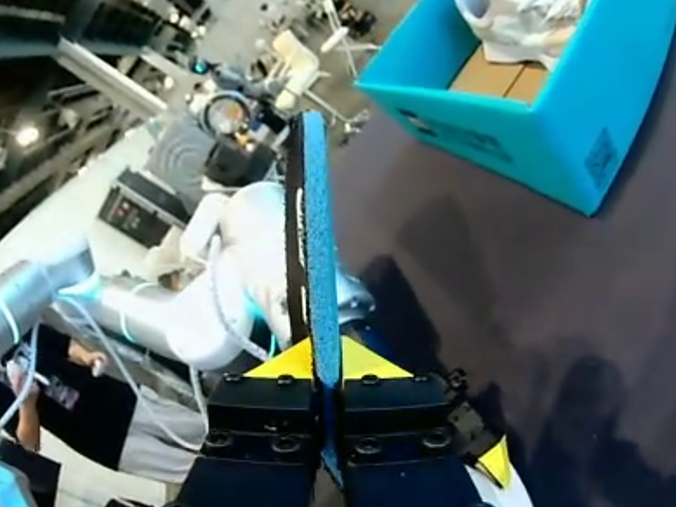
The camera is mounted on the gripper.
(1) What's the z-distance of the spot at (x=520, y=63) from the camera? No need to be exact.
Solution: Its depth is about 17 inches.
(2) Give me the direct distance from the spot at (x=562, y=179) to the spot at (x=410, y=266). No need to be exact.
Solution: roughly 9 inches
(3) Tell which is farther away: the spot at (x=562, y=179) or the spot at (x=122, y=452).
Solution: That would be the spot at (x=122, y=452).
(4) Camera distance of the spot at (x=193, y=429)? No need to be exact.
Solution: Depth: 45 inches.
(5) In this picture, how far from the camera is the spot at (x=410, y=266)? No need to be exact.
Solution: The spot at (x=410, y=266) sits about 18 inches away.
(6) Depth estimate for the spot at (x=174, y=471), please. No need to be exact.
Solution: Around 46 inches.
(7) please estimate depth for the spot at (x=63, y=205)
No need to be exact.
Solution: Estimated at 152 inches.
